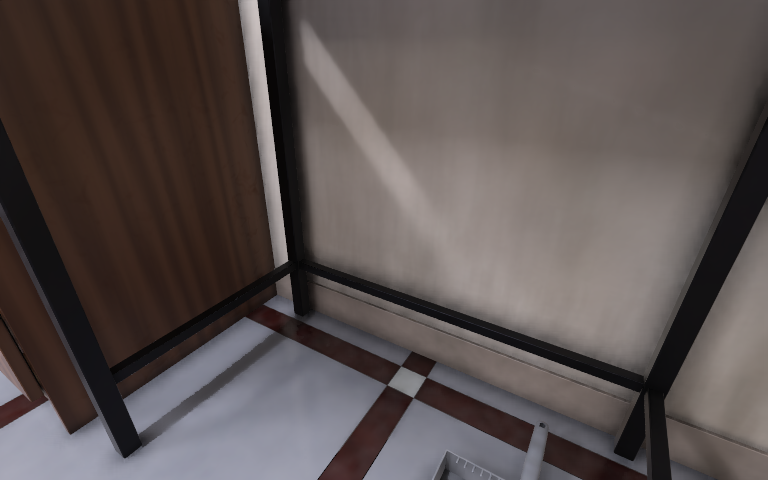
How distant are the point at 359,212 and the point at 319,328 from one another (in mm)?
321

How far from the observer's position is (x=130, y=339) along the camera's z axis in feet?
2.288

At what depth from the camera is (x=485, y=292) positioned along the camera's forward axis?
69.0 cm

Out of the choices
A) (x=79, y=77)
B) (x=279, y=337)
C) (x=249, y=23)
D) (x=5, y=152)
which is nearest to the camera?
(x=5, y=152)

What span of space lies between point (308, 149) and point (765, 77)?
0.683m

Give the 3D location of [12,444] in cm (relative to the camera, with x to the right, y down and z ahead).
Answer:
(-63.0, 34.7, 63.1)

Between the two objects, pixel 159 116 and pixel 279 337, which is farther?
pixel 279 337

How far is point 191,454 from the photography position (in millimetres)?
620

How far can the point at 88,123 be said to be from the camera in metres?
0.561

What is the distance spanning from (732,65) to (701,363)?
407 mm

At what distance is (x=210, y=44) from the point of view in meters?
0.693

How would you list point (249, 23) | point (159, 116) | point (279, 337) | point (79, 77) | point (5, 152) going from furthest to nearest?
point (279, 337), point (249, 23), point (159, 116), point (79, 77), point (5, 152)

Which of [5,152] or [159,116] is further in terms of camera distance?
[159,116]

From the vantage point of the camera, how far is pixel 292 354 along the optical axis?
2.711 ft

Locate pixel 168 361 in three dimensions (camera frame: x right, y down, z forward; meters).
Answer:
(-0.451, 0.255, 0.779)

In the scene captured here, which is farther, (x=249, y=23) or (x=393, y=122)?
(x=249, y=23)

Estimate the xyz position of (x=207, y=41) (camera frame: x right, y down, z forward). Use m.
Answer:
(-0.326, -0.367, 0.687)

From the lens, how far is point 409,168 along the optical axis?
0.672m

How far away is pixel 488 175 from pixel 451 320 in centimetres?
28.0

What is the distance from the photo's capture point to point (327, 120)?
0.723 metres

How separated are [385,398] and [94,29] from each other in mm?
768

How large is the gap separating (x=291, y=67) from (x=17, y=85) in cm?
40.2

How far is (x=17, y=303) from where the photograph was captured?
0.539 metres
